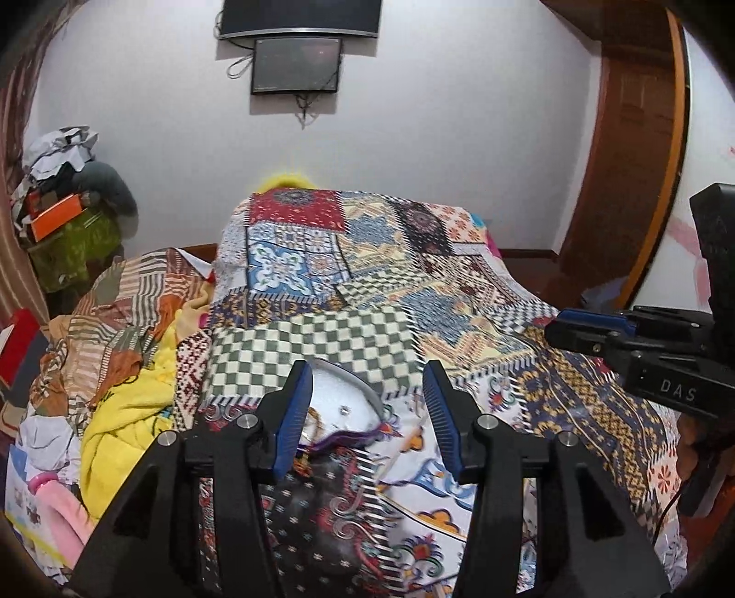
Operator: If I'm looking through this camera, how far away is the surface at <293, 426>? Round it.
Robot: 9 cm
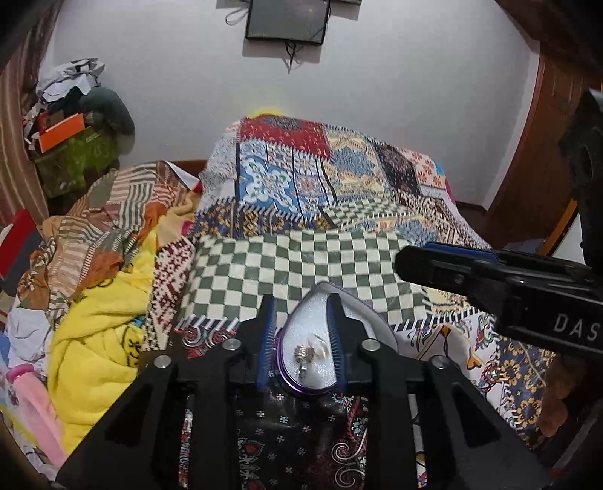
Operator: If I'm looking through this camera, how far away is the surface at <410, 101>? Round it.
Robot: 115 cm
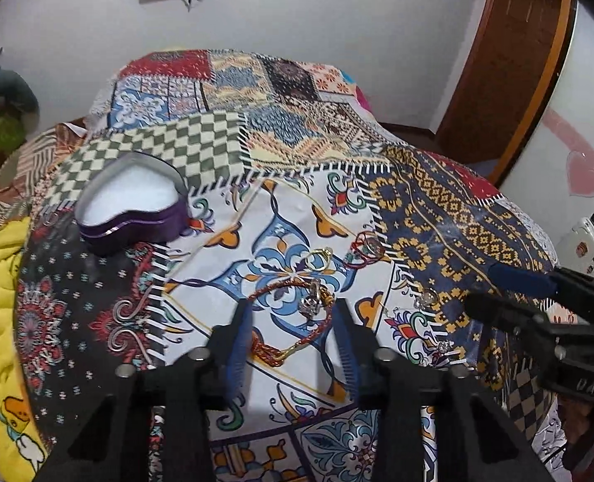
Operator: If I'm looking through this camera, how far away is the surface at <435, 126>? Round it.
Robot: 190 cm
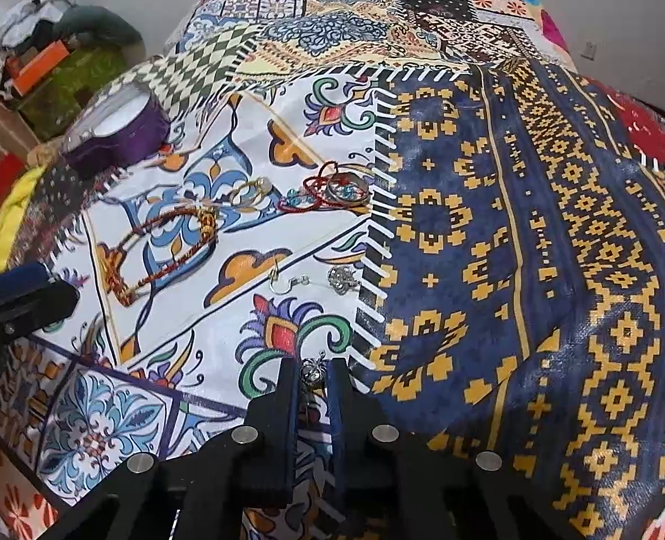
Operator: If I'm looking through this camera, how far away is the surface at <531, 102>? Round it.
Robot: 16 cm
